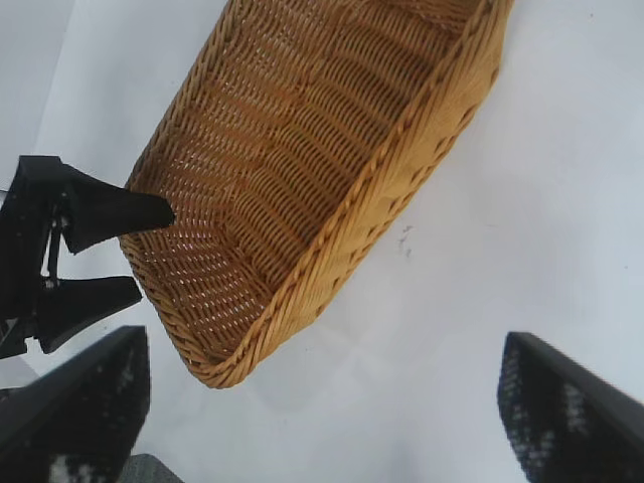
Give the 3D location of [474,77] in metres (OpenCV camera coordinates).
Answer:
(0.072, -0.073, 0.250)

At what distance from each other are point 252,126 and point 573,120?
221mm

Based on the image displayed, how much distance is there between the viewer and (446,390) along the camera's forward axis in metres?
0.293

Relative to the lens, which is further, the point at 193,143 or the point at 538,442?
the point at 193,143

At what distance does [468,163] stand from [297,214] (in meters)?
0.129

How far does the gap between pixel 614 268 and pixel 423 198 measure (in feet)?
0.366

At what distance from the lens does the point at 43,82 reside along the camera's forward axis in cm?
66.2

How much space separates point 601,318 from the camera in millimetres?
255

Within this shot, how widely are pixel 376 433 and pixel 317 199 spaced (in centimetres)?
15.8

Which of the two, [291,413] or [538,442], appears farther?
[291,413]

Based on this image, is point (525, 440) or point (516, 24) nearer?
point (525, 440)

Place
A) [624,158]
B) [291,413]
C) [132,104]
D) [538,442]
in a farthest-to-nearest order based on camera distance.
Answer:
1. [132,104]
2. [291,413]
3. [624,158]
4. [538,442]

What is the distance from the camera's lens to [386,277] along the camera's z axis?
0.328m

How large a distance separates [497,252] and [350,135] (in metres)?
0.131

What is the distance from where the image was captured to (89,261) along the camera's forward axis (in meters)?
0.534

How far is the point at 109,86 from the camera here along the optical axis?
22.58 inches

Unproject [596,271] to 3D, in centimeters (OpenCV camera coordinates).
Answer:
(13.5, 2.0, 26.0)

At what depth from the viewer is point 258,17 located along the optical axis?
365 millimetres

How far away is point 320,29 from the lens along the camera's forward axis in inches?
14.79

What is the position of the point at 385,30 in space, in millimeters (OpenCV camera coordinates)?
(42, -138, 358)

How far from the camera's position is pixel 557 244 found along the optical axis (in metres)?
0.273

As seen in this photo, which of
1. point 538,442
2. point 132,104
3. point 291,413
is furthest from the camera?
point 132,104

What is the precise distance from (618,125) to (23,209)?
315mm
